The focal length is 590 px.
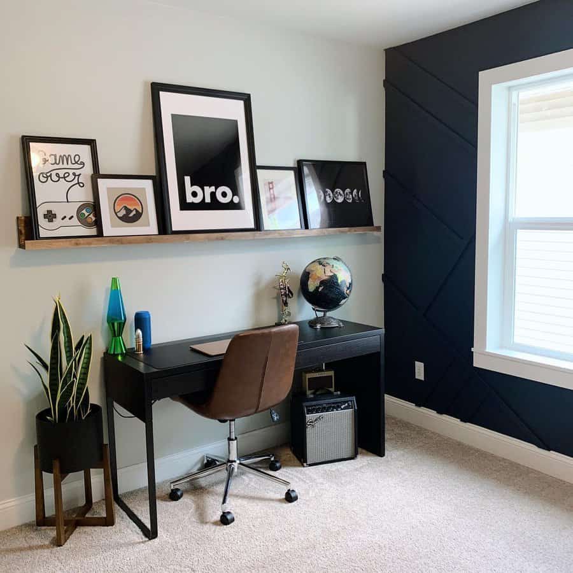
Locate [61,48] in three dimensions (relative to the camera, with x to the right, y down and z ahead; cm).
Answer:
(-99, -105, 258)

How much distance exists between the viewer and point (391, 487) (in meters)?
2.89

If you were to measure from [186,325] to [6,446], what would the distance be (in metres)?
0.99

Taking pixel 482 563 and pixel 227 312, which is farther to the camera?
pixel 227 312

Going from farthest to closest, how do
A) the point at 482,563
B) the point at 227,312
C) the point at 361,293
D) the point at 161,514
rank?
the point at 361,293
the point at 227,312
the point at 161,514
the point at 482,563

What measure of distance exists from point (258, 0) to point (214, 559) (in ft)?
8.17

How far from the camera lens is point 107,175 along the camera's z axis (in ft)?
8.79

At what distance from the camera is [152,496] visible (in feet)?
8.09

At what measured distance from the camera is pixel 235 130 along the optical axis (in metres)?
3.07

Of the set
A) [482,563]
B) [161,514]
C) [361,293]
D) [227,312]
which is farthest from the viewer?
[361,293]

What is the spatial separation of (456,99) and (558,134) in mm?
601

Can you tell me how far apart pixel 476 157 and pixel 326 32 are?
1.10 metres

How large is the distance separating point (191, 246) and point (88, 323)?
0.64 m

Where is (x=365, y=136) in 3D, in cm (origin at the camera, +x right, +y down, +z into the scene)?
(50, -94, 366)

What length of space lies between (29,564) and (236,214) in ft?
5.98

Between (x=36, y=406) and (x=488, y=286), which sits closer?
(x=36, y=406)

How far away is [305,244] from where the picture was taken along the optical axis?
11.3 ft

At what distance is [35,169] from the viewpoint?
2527 millimetres

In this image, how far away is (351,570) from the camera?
2230mm

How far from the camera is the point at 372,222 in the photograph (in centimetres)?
364

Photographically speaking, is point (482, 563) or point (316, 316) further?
point (316, 316)

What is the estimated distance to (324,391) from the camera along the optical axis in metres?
3.32

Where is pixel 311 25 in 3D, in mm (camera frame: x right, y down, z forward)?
(133, -1416, 3178)
